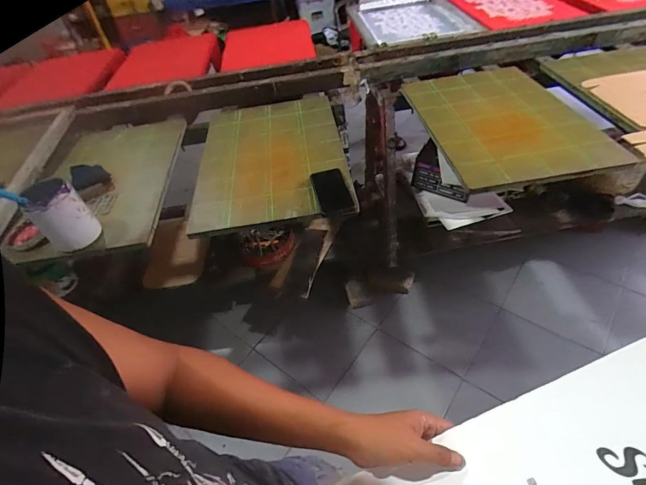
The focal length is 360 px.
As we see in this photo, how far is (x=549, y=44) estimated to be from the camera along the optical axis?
1.252 m

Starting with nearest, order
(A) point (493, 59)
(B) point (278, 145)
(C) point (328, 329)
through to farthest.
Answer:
(B) point (278, 145)
(A) point (493, 59)
(C) point (328, 329)

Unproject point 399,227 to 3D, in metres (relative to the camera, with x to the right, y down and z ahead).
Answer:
(0.353, -0.069, 1.674)

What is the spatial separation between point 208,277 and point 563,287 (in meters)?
1.571

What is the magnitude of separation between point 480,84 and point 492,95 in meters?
0.062

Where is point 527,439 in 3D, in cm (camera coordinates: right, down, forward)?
(20.5, 19.7, 36.1)

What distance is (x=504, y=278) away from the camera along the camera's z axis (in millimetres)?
1665

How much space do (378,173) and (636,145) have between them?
3.772 feet

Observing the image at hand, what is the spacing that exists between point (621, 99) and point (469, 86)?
0.408 meters

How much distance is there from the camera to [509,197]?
1.650 m

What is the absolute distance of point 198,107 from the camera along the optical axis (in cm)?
126.9

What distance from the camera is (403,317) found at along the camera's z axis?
5.426 feet

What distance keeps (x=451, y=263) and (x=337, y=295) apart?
538mm

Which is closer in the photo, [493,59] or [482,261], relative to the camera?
[493,59]

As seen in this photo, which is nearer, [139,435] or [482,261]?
[139,435]

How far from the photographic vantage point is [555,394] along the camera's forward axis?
365 millimetres

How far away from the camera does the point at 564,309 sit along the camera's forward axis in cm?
151.9

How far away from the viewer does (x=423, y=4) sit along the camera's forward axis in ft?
5.284

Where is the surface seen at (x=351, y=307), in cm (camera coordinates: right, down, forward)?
(13.1, 29.7, 165.5)

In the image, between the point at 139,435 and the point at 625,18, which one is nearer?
the point at 139,435

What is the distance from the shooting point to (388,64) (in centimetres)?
121.1

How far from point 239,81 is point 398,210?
33.74 inches

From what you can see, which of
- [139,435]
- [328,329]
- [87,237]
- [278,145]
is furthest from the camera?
[328,329]
